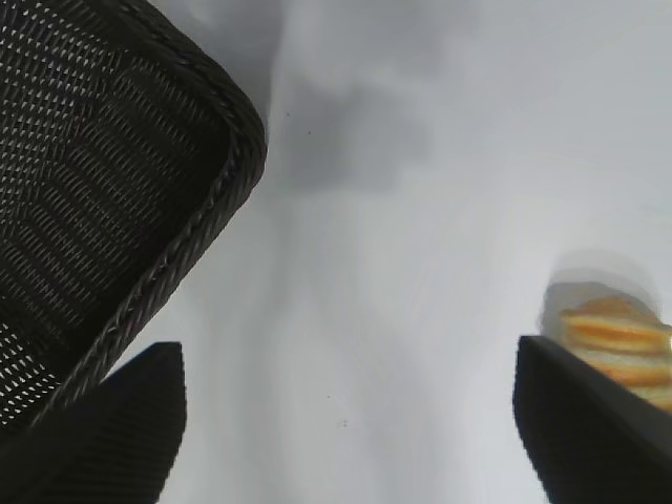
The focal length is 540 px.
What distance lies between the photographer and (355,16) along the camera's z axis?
34.2 cm

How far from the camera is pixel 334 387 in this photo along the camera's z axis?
0.34 meters

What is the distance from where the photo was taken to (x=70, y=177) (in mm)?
375

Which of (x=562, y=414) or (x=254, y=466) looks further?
(x=254, y=466)

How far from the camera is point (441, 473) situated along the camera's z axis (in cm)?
32.4

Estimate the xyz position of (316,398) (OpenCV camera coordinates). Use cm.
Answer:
(-1.5, 10.0, 34.2)

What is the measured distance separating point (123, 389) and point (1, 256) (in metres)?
0.35

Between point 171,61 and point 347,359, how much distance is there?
0.21 m

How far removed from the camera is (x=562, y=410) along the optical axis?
0.326 feet

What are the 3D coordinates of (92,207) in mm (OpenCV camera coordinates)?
(-170, -23, 375)

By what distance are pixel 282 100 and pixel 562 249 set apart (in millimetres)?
195

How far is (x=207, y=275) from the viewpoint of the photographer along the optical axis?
1.188 feet

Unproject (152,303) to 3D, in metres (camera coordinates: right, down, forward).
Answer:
(-0.104, 0.036, 0.303)

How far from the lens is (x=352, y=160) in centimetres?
34.0

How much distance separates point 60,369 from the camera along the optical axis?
373mm

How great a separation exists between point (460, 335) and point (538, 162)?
0.364ft

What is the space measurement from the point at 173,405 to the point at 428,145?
0.822 feet

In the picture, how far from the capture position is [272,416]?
0.35 meters

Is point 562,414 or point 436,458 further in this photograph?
point 436,458

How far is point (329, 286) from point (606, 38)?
215 mm

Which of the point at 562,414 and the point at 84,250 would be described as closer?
the point at 562,414
